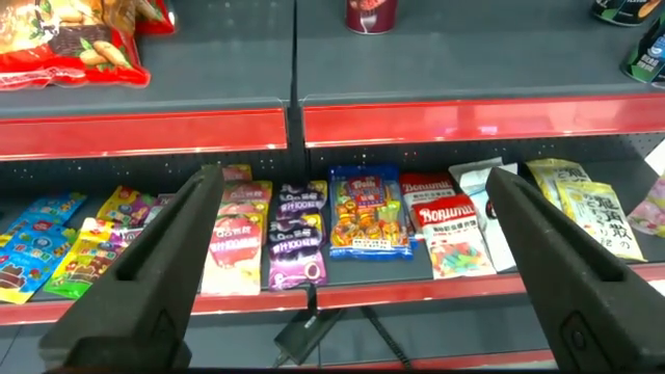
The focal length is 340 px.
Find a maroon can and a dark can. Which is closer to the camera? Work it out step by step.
Maroon can: at (370, 21), depth ≈ 39.9 cm
Dark can: at (642, 65), depth ≈ 33.5 cm
Compare the depths: 33.5 < 39.9
Answer: dark can
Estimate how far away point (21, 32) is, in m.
0.33
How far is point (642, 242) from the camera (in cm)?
66.0
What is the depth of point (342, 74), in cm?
34.3
